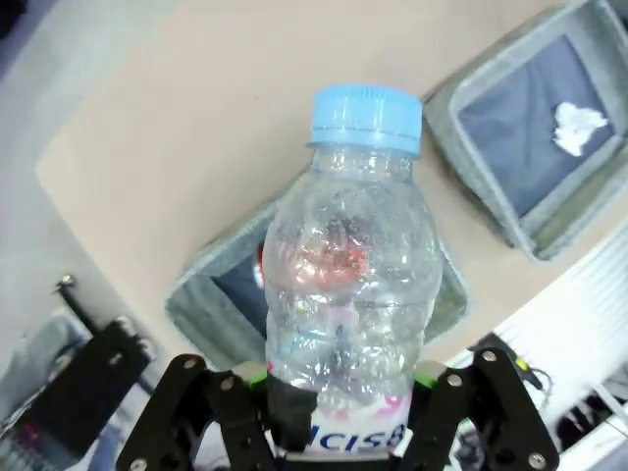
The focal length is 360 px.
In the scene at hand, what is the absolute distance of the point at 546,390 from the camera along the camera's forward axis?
0.651 meters

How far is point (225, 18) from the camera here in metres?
0.346

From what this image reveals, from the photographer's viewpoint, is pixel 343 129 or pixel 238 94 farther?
pixel 238 94

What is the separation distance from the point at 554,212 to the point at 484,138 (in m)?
0.139

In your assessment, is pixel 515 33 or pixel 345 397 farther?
pixel 515 33

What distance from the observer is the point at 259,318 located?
44.6 centimetres

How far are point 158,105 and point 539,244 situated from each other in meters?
0.484

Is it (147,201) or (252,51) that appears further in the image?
(147,201)

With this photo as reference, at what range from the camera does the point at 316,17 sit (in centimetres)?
34.5

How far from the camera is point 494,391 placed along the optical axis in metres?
0.094

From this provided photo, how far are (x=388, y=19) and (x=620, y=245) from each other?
0.653 m

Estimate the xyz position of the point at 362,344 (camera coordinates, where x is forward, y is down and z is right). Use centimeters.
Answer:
(9.2, 2.8, 1.2)

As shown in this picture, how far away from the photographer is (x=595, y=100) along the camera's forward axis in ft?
1.130

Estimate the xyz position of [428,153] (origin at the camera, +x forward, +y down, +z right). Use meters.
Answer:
(0.386, -0.101, 0.127)

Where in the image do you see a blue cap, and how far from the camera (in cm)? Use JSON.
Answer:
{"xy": [366, 118], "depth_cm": 9.2}

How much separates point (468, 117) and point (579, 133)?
15.3cm

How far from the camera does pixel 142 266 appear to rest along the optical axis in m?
0.437

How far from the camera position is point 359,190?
0.093 m
